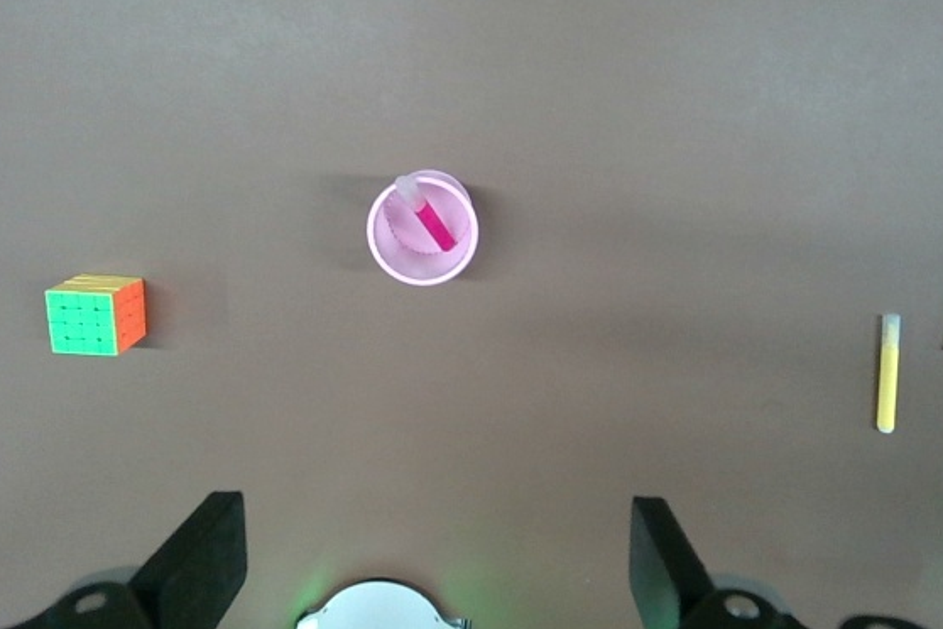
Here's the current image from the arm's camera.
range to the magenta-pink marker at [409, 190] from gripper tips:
0.41m
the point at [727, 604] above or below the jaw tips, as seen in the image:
below
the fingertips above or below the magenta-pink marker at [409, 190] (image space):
below
